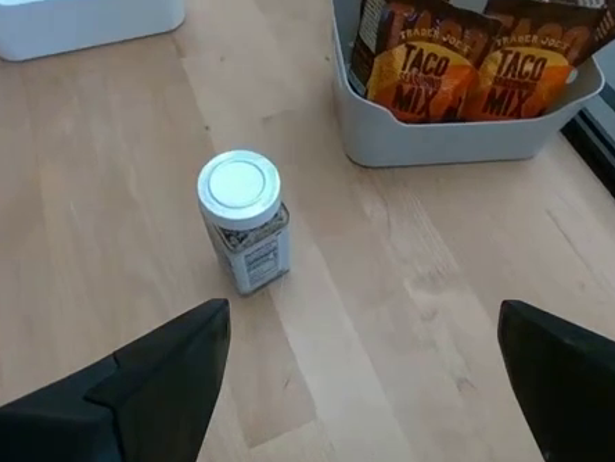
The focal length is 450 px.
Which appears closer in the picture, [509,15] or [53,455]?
[53,455]

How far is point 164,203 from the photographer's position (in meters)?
0.358

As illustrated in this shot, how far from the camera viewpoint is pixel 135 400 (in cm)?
6.3

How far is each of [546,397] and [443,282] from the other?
253 millimetres

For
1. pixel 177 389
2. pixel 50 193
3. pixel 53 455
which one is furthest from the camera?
pixel 50 193

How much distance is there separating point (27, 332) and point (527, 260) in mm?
366

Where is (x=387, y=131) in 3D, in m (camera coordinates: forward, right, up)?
(0.328, 0.059, 0.073)

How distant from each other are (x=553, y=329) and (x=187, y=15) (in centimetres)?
47.9

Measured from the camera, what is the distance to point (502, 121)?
0.334 m

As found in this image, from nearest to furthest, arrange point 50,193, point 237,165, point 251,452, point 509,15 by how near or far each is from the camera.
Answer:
1. point 237,165
2. point 251,452
3. point 509,15
4. point 50,193

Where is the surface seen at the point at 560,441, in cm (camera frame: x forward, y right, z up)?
(8.1, 4.7, -3.9)

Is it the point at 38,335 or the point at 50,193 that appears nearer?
the point at 38,335

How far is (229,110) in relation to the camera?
1.329 feet

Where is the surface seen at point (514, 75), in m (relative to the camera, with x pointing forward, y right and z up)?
(0.333, 0.156, 0.117)

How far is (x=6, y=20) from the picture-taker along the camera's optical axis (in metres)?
0.385

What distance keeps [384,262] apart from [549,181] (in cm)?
16.8

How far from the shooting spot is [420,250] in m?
0.343

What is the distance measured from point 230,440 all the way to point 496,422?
17.2 cm

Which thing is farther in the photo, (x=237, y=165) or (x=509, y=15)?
(x=509, y=15)

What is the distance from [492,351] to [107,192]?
316 millimetres

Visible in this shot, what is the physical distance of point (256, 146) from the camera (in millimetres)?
387

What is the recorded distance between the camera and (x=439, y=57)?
1.050 ft

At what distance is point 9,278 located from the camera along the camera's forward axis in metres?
0.326
